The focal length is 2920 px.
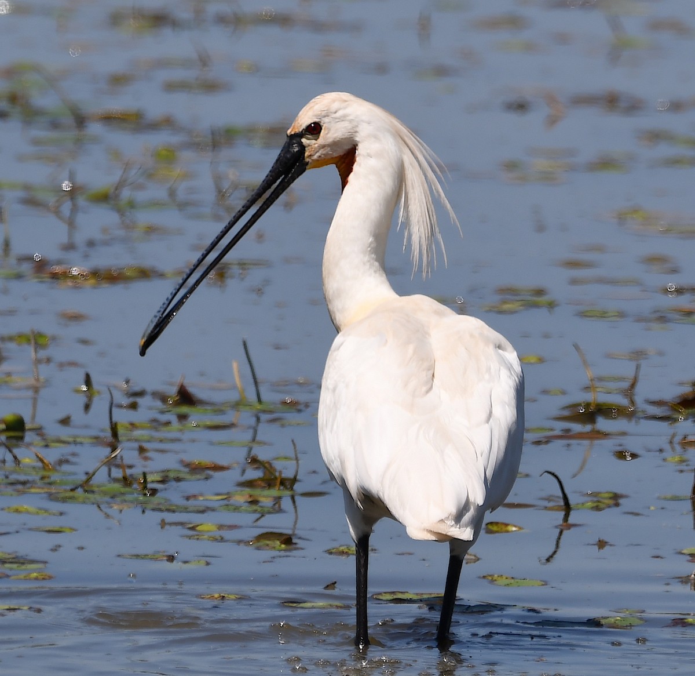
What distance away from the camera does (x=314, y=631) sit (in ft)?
34.6

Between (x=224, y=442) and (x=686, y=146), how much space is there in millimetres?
13666

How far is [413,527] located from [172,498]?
3.81 metres

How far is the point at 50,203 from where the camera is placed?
21.9m

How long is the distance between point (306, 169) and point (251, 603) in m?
2.35

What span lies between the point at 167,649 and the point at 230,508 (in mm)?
2009

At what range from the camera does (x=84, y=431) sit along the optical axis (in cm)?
1376

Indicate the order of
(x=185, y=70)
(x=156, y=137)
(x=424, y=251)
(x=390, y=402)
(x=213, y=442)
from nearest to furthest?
(x=390, y=402)
(x=424, y=251)
(x=213, y=442)
(x=156, y=137)
(x=185, y=70)

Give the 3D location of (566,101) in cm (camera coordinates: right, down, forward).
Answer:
(228, -247, 3041)

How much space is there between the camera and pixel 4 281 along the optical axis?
18.4 metres

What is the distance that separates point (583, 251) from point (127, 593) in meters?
9.99

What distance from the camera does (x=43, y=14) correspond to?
40.0 metres

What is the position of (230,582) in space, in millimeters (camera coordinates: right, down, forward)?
(-447, 933, 11125)

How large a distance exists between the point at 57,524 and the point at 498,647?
91.0 inches

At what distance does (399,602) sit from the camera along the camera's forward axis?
11.1m

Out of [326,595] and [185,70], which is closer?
[326,595]

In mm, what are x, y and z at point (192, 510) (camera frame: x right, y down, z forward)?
(-643, 716, 12117)

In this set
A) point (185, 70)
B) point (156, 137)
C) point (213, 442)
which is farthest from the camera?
point (185, 70)

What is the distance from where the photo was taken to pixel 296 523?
1215 cm

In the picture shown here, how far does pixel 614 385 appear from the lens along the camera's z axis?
15.4m

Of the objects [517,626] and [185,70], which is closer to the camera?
[517,626]

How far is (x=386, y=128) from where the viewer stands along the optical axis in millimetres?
11805

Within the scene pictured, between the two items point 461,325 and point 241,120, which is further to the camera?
point 241,120
